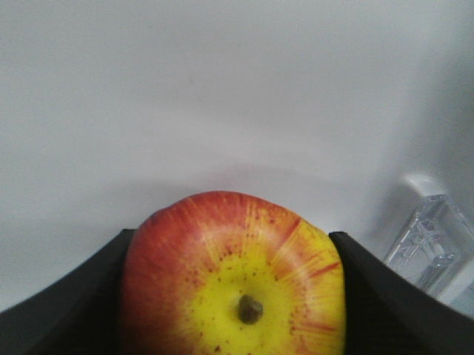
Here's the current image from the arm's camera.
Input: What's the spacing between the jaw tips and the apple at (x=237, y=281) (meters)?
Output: 0.025 m
